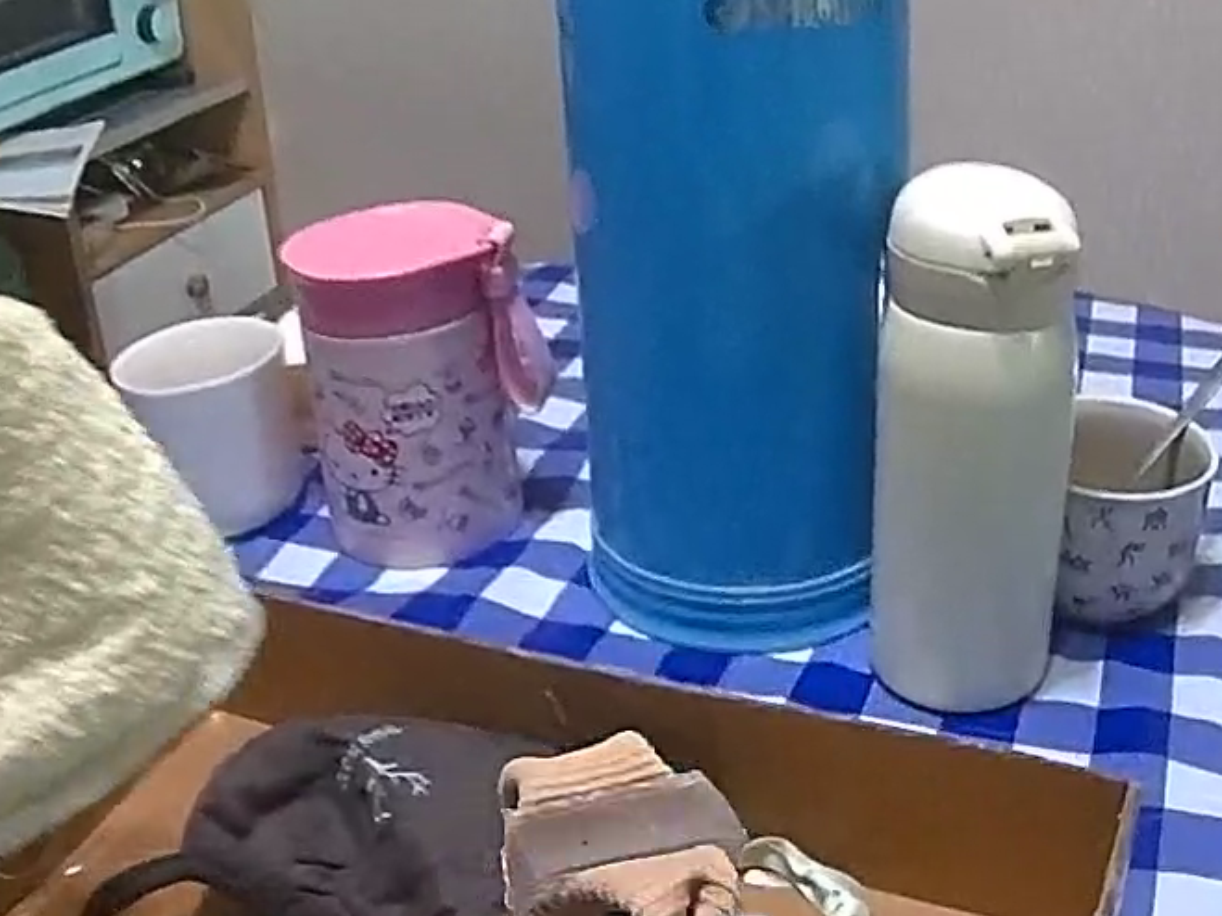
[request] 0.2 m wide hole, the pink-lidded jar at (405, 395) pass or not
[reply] Yes.
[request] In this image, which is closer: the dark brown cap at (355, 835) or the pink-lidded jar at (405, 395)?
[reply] The dark brown cap.
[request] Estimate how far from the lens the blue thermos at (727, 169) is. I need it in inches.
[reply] About 17 in.
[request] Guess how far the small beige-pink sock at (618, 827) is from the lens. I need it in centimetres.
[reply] About 16 cm.
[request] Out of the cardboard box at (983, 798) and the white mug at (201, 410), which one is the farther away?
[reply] The white mug.
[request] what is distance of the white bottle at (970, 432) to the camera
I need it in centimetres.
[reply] About 44 cm.
